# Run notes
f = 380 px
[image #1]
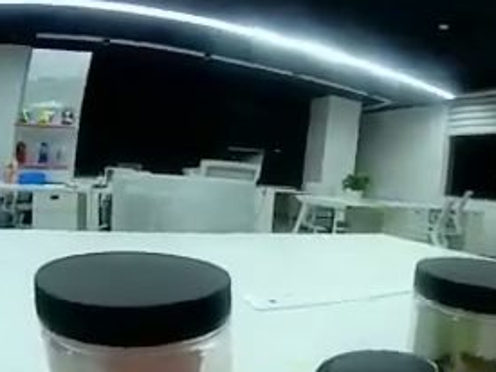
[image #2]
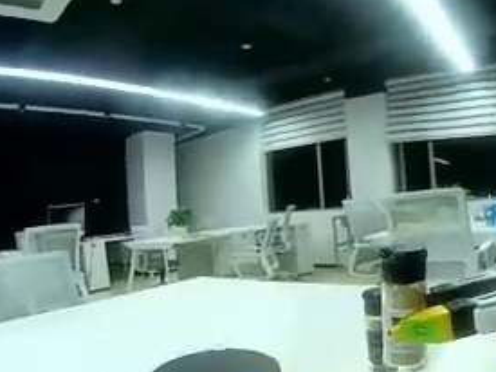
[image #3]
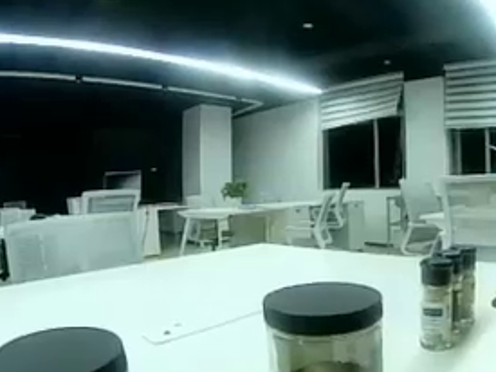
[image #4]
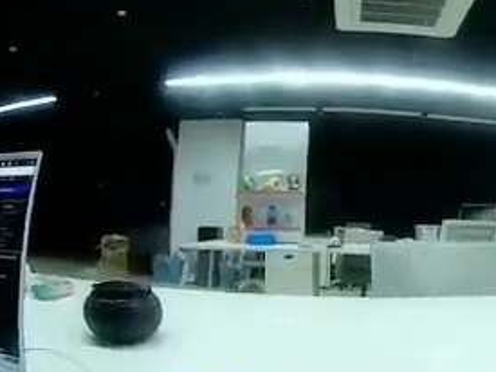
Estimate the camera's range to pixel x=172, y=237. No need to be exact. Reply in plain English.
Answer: Roughly 5.4 m.
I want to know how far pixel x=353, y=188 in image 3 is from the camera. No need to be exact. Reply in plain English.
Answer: Estimated at 5.2 m.
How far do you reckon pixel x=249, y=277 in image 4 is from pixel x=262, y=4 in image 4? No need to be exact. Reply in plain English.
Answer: Just about 2.6 m.
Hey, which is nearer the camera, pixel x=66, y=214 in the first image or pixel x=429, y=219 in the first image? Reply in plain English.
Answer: Looks like pixel x=66, y=214 in the first image.
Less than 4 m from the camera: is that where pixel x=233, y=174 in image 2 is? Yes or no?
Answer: no
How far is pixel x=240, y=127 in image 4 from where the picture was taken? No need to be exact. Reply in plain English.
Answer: Looks like 5.5 m.
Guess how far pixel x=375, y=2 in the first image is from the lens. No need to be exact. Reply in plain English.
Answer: 2.9 m, roughly.
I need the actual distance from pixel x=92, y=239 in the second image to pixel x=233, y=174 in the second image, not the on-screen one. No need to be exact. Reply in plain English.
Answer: approx 2.5 m
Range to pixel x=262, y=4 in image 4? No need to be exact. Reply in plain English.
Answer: Depth: 2.7 m.
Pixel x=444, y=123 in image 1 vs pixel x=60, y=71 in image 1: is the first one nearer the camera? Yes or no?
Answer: no
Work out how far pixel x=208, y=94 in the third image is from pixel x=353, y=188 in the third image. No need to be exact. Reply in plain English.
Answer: roughly 2.8 m
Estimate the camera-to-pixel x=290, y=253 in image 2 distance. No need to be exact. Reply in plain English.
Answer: Pixel x=290, y=253 in image 2 sits about 4.5 m away.
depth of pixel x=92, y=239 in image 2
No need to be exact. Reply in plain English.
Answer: Close to 5.4 m.
